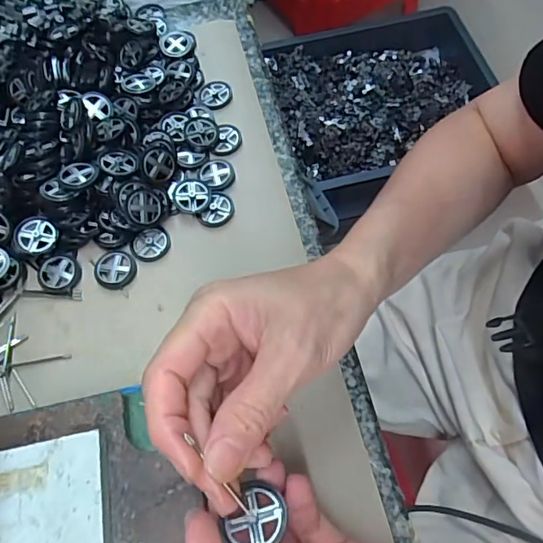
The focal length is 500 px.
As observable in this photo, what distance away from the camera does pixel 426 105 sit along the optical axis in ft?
3.431

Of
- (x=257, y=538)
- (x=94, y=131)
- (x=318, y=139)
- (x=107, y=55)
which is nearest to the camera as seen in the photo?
(x=257, y=538)

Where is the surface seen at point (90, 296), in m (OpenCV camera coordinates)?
(-0.123, 0.017, 0.335)

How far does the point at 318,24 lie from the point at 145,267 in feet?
4.053

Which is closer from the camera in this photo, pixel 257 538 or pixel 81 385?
pixel 257 538

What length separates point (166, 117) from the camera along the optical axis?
38.1 centimetres

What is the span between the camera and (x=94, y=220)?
341 mm

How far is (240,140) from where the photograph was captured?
14.83 inches

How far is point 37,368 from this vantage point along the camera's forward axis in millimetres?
312

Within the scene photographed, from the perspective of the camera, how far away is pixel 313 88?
100.4 centimetres

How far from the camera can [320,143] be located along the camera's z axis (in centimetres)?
97.7

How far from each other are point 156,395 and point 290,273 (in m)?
0.081

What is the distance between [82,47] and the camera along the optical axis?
0.393 metres

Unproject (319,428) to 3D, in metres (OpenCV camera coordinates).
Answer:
(0.028, 0.091, 0.293)

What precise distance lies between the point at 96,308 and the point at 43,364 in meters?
0.046

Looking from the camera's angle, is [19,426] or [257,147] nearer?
[19,426]

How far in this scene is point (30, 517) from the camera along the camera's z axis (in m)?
0.229

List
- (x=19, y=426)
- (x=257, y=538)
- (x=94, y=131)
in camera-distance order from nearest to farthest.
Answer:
(x=257, y=538) < (x=19, y=426) < (x=94, y=131)

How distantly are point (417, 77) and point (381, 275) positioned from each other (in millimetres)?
1007

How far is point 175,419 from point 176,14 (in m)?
0.401

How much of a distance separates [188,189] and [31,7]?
23.4 cm

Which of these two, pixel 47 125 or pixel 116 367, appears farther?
pixel 47 125

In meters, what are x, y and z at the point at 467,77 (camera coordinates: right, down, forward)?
(0.435, -0.431, 1.089)
